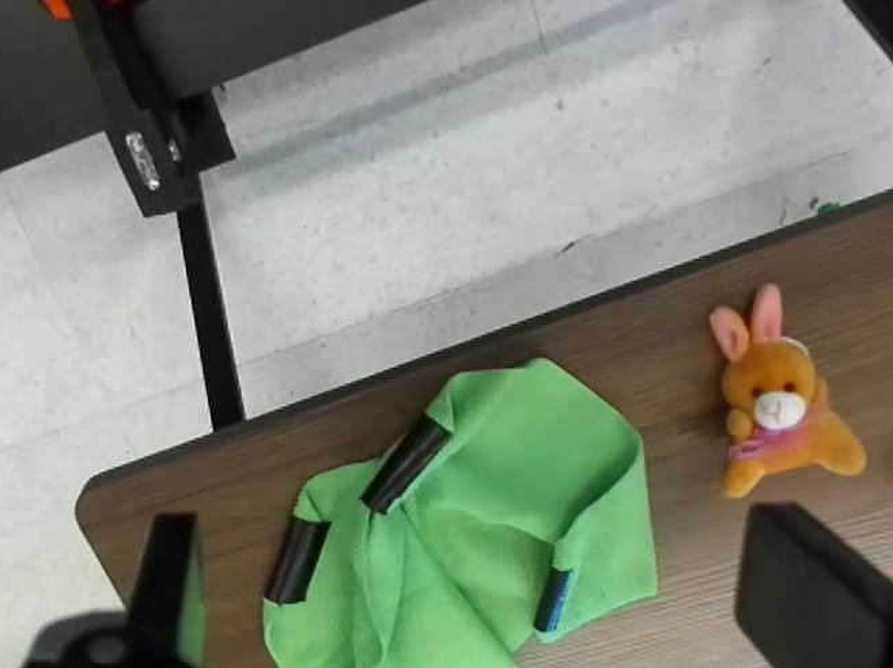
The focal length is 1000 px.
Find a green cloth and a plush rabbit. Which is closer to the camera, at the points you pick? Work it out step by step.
Green cloth: at (521, 507), depth ~ 46.9 cm
Plush rabbit: at (787, 429), depth ~ 42.1 cm
Comparison: 42.1 < 46.9
Answer: plush rabbit
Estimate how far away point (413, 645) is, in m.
0.493
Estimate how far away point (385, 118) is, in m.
1.113
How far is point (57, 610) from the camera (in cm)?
144.2
